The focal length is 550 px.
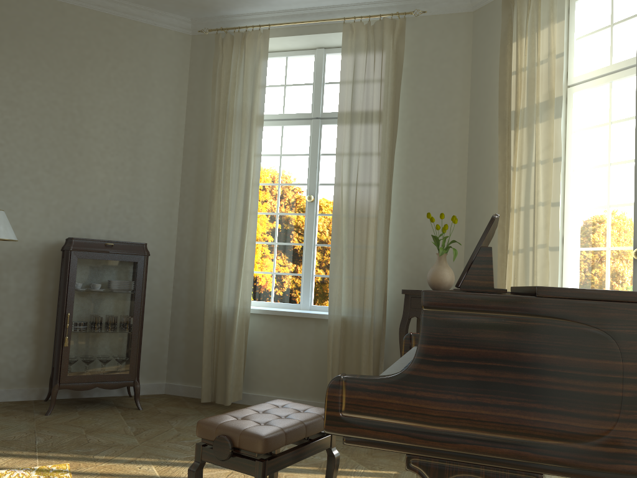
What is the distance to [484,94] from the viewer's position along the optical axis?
4472 mm

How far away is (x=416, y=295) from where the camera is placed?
4.21m

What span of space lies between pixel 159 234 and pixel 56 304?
107 centimetres

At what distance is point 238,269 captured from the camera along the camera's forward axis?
4.81 m

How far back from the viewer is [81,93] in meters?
4.96

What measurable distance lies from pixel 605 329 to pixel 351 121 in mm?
3650

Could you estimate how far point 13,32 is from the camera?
186 inches

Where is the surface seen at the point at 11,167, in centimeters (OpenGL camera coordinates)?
(-261, 60, -468)

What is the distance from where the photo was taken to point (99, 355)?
4448 mm

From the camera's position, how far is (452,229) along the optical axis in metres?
4.57

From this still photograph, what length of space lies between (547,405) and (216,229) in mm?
3987

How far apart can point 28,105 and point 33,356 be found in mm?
2160

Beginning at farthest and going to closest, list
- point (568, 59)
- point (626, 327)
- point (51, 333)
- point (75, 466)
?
point (51, 333) → point (568, 59) → point (75, 466) → point (626, 327)

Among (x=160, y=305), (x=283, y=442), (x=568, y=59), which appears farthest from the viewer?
(x=160, y=305)

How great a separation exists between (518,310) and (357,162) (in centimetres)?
343

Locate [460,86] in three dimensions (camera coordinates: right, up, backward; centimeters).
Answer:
(119, 129, -466)

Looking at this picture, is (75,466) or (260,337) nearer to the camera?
(75,466)

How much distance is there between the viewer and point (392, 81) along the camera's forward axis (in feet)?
15.4

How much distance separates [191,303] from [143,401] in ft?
3.15

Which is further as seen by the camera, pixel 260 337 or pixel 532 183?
pixel 260 337

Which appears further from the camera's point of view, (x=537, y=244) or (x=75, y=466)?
(x=537, y=244)

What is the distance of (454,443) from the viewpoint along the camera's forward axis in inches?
54.9

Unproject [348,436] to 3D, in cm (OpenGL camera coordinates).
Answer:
(8, -53, -147)
